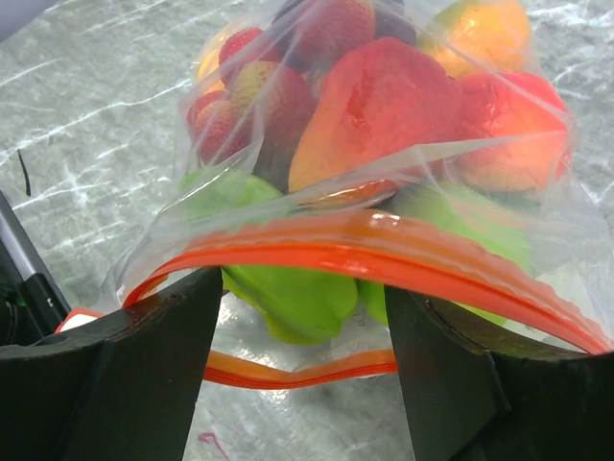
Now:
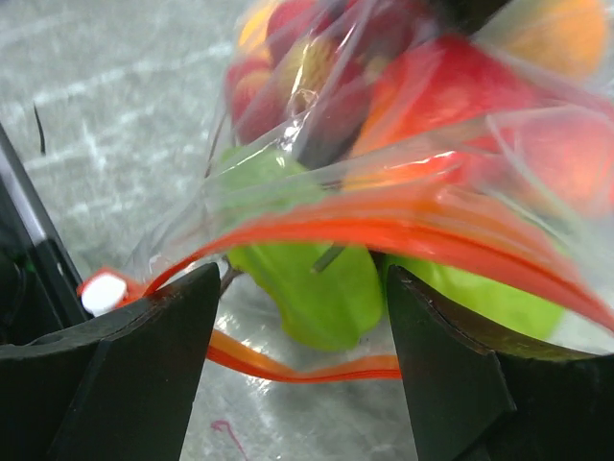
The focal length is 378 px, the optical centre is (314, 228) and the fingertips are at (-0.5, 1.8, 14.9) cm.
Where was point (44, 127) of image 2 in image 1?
[28, 170]
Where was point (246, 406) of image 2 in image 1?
[229, 417]
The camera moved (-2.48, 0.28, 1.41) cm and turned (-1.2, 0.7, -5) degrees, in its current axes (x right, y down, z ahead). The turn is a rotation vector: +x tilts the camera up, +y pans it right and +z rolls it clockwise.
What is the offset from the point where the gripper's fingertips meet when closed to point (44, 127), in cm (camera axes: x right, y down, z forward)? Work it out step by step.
Match in image 1: (28, 170)
Lens distortion: small
With the camera's turn undone = (28, 170) rotated by (1.2, -0.7, 5) degrees = (26, 136)
Shift in x = 26 - 44 = -18 px
Pixels from centre = 26 - 314 = -288 px
Depth = (focal length × move right - pixels from centre × move ahead) / shift = (378 × (-2.48) - (-288) × 1.41) / (-18) = (-937.44 - (-406.08)) / (-18) = -531.36 / (-18) = 29.5 cm
Right of the camera ≈ -21.3 cm
Down from the camera ≈ -8.0 cm
From the fingertips = (right, down, depth) - fingertips = (-21.3, -8.0, 29.5) - (-0.5, 1.8, 14.9) = (-20.8, -9.8, 14.6) cm
Would the fingertips close on that exact spot? no
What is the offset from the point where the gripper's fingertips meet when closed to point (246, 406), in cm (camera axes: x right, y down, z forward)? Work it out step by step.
Match in image 1: (229, 417)
Lens distortion: small
With the camera's turn undone = (229, 417) rotated by (1.2, -0.7, 5) degrees = (209, 400)
Shift in x = 209 - 246 = -37 px
Pixels from centre = 209 - 314 = -105 px
Depth = (focal length × move right - pixels from centre × move ahead) / shift = (378 × (-2.48) - (-105) × 1.41) / (-37) = (-937.44 - (-148.05)) / (-37) = -789.39 / (-37) = 21.3 cm
Right of the camera = (x - centre x) × depth / focal length = (246 - 314) × 21.3 / 378 = -3.8 cm
Down from the camera = (y - centre y) × depth / focal length = (406 - 228) × 21.3 / 378 = 10.0 cm
From the fingertips = (right, down, depth) - fingertips = (-3.8, 10.0, 21.3) - (-0.5, 1.8, 14.9) = (-3.3, 8.2, 6.4) cm
Would the fingertips close on that exact spot? no
